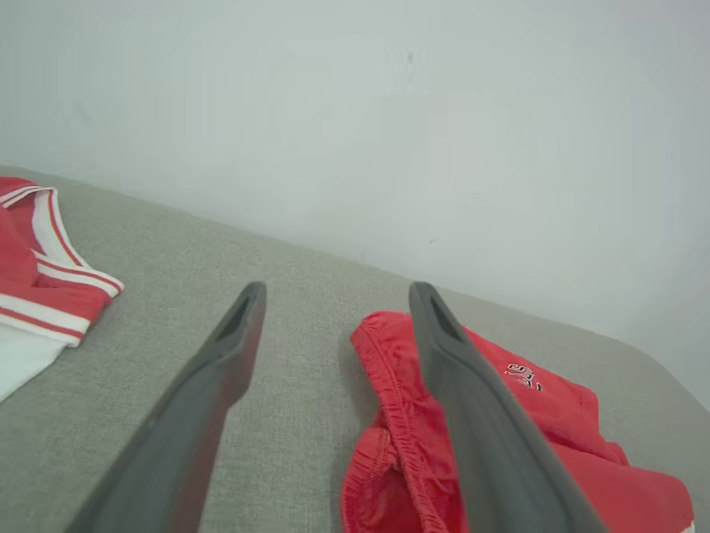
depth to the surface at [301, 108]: 49 centimetres
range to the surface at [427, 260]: 65 centimetres
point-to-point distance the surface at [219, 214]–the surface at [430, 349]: 53 centimetres
